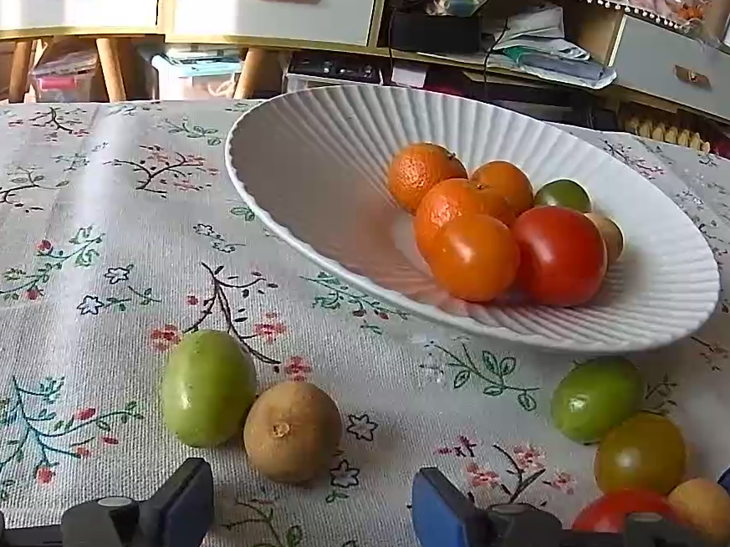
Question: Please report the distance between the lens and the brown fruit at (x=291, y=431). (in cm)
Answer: About 15.8 cm from the camera.

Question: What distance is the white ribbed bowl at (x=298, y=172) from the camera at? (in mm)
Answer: It's about 249 mm away.

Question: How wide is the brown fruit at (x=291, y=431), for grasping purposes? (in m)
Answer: Close to 0.026 m.

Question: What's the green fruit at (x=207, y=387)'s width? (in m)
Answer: Roughly 0.027 m.

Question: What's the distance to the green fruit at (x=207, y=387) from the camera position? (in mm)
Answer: Estimated at 165 mm.

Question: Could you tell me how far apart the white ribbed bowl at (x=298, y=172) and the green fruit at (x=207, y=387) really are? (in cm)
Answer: Around 11.8 cm, point to point.

